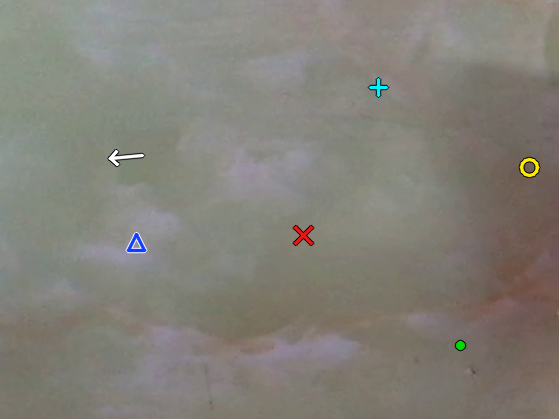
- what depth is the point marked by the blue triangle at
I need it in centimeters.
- Roughly 10.8 centimetres from the viewpoint.
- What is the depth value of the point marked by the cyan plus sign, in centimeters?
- I'd estimate 11.4 centimetres.
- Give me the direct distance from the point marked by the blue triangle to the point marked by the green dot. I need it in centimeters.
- I'd say 5.6 centimetres.
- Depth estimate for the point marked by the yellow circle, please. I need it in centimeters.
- It's 11.2 centimetres away.
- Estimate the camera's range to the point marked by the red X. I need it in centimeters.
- Close to 10.9 centimetres.
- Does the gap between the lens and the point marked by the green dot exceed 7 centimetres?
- Yes
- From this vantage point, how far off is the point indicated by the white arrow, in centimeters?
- Maybe 11.0 centimetres.
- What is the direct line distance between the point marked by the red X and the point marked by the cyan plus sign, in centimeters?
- Looks like 3.0 centimetres.
